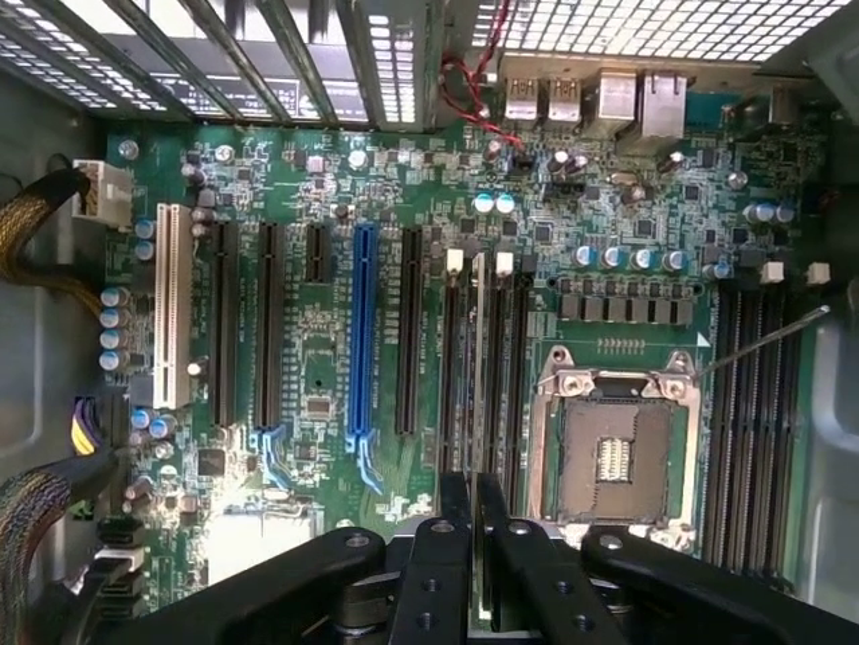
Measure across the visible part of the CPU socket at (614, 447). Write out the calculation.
Actual size: about 7.8 cm
Edges: (528, 443), (697, 451)
Size in pixels = sqrt((697 - 528)^2 + (451 - 443)^2) = 169 px
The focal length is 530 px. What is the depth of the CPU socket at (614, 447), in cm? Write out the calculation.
Depth = focal length * actual size / size in pixels = 530 * 7.8 / 169 = 24.5 cm
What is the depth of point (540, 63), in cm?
20.1
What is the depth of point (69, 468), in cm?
17.1
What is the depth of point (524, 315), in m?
0.231
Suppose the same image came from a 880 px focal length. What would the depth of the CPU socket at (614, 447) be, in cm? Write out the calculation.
Depth = focal length * actual size / size in pixels = 880 * 7.8 / 169 = 40.6 cm
